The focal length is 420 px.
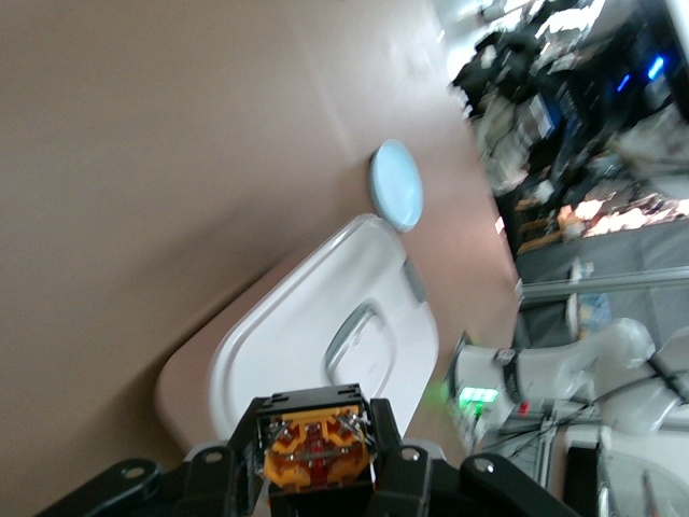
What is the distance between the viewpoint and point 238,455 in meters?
0.12

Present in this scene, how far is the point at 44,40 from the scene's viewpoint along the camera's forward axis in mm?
393

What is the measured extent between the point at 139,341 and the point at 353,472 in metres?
0.36

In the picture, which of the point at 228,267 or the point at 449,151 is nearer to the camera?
the point at 228,267

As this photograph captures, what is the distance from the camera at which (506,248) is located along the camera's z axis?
157.9cm

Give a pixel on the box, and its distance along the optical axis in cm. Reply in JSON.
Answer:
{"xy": [323, 345], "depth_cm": 40.8}

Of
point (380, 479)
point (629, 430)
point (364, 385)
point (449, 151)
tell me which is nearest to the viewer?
point (380, 479)

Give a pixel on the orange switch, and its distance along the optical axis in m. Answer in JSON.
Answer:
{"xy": [315, 455], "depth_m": 0.126}

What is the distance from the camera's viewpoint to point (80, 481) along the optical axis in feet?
1.18

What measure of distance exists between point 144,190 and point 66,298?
139 mm

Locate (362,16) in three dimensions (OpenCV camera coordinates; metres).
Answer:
(0.032, -0.549, 0.923)

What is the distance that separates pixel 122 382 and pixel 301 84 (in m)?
0.54

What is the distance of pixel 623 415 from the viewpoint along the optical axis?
31.76 inches

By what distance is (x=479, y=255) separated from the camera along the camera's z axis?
51.38 inches

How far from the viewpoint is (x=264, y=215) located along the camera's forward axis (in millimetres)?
586

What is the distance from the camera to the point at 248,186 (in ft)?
1.87

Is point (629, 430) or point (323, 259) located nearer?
point (323, 259)

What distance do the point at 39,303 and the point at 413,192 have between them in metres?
0.75

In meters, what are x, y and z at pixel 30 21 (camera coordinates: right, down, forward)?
(-0.294, -0.225, 0.386)
